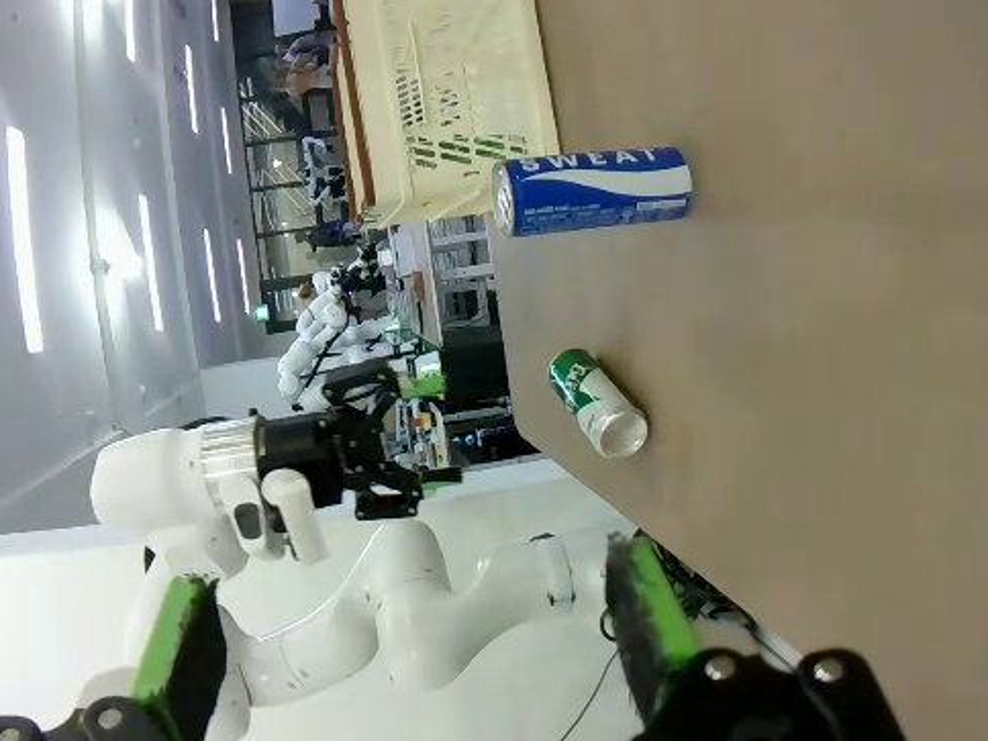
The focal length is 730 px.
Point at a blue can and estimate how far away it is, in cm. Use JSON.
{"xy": [588, 190], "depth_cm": 45.8}
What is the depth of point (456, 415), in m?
3.952
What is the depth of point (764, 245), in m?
0.397
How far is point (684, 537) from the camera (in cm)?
56.6
